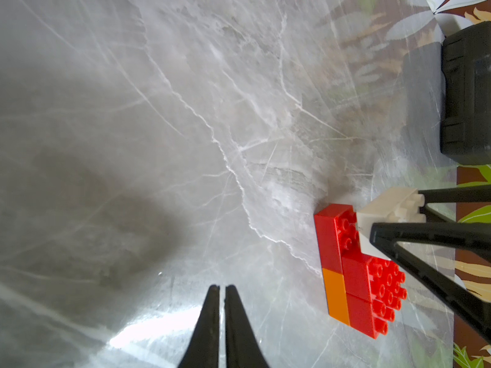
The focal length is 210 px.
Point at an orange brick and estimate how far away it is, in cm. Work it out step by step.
Location: (332, 277)
Opposite edges: (332, 271), (340, 321)
Size in the image = √((340 − 332)² + (321 − 271)²) = 51 px
Physical size ≈ 4.8 cm
Distance = focal length × physical size / size in the image = 210 × 4.8 / 51 = 19.8 cm
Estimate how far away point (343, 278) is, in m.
0.18
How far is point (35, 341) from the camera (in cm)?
8.3
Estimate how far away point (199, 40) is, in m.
0.12
